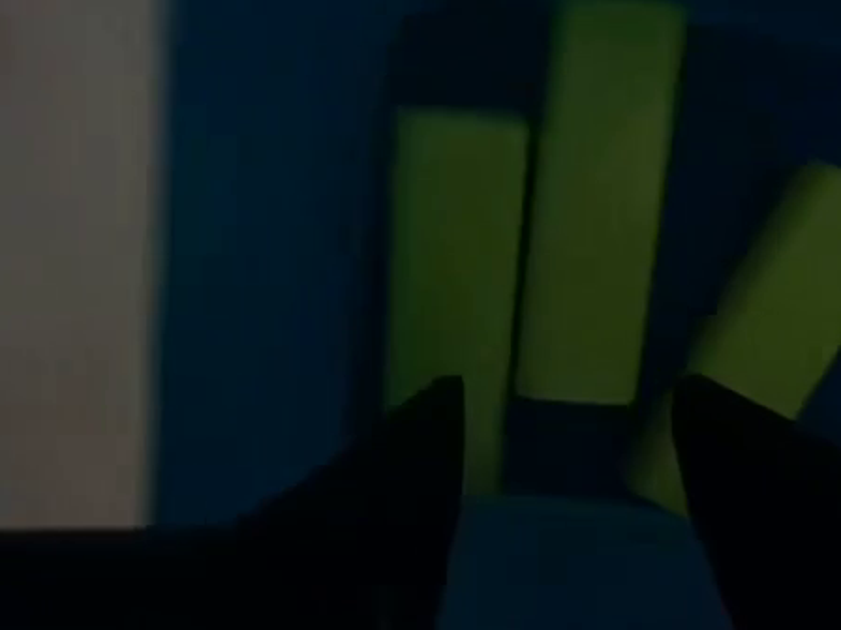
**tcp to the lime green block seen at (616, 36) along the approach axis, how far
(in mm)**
Approx. 23 millimetres.

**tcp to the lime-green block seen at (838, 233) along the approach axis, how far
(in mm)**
Approx. 17 millimetres.

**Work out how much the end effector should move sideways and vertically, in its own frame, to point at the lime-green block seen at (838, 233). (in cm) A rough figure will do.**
Move 5 centimetres right and 3 centimetres up.

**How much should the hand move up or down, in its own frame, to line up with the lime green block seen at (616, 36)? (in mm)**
Move the gripper 62 millimetres up.

